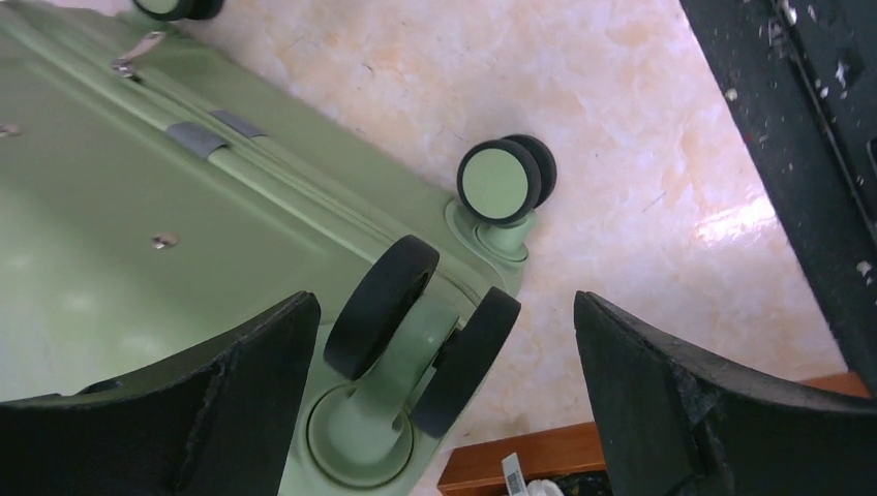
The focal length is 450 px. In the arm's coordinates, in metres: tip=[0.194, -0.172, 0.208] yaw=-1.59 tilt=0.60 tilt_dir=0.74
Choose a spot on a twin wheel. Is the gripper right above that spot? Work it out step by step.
Twin wheel: pixel (418, 330)
Where the gripper would land: (566, 164)
Gap right in the image: about -0.008 m
Gap up in the image: about -0.009 m
Image right, in the arm's axes = (cos(yaw), sin(yaw)) = (cos(-1.59), sin(-1.59)) = (-0.019, -1.000)
Image up, in the arm's axes = (-sin(yaw), cos(yaw)) = (1.000, -0.019)
Move = gap right * image right + gap up * image up = -0.008 * (-0.019, -1.000) + (-0.009) * (1.000, -0.019) = (-0.009, 0.008) m
Goal = tip + move = (0.194, -0.172) + (-0.009, 0.008) = (0.185, -0.164) m
Length of the move = sqrt((-0.009)^2 + 0.008^2) = 0.012 m
Lined up (within 0.02 m)? 0.012 < 0.02, so yes
